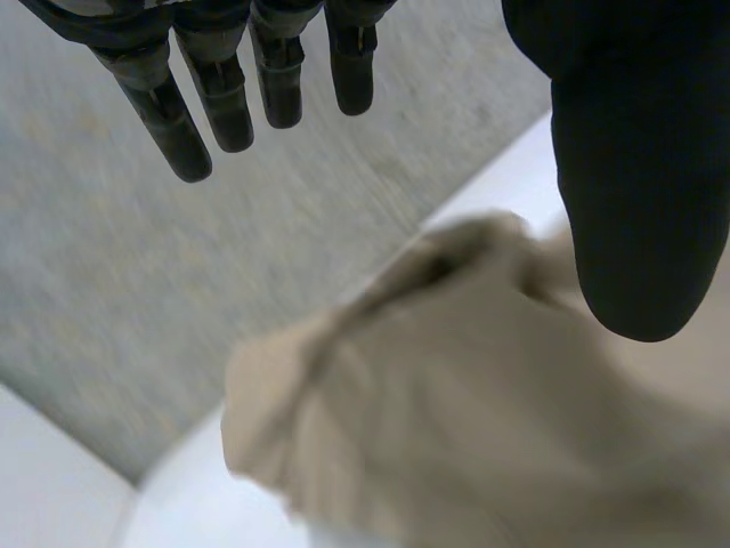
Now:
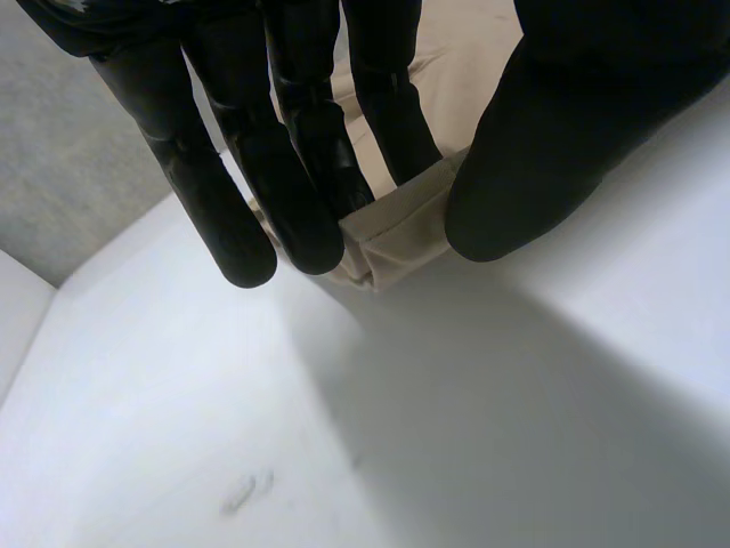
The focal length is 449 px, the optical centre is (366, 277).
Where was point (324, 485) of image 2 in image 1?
out of view
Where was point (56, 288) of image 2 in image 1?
[133, 485]
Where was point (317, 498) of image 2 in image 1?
out of view
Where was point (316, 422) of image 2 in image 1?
out of view
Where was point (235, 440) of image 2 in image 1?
out of view
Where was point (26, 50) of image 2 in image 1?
[132, 275]
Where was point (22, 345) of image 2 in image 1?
out of view
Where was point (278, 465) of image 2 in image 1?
out of view
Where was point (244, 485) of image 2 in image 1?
out of view
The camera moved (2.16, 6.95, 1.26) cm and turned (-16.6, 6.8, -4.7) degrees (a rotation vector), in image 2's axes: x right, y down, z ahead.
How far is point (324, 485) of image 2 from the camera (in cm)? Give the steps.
Same point in image 1: out of view, so can't triangulate
Depth ~ 16.4 cm
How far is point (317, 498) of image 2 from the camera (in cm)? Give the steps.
Same point in image 1: out of view, so can't triangulate
Depth ~ 16.2 cm
